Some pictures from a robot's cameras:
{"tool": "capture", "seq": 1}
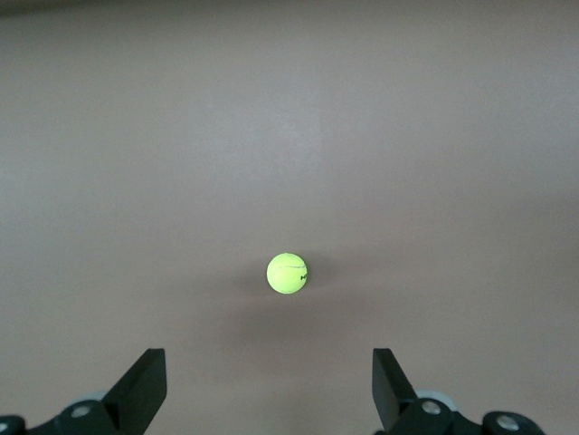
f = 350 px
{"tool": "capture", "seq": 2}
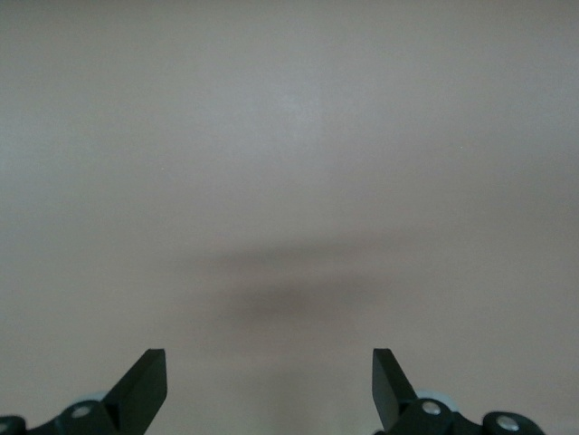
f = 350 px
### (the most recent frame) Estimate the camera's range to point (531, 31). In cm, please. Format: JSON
{"value_cm": 53.8}

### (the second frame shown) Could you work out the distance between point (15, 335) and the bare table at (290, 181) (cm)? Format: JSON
{"value_cm": 56.2}

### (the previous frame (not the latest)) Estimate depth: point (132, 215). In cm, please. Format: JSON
{"value_cm": 59.5}

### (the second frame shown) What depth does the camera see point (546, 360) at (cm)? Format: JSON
{"value_cm": 62.3}

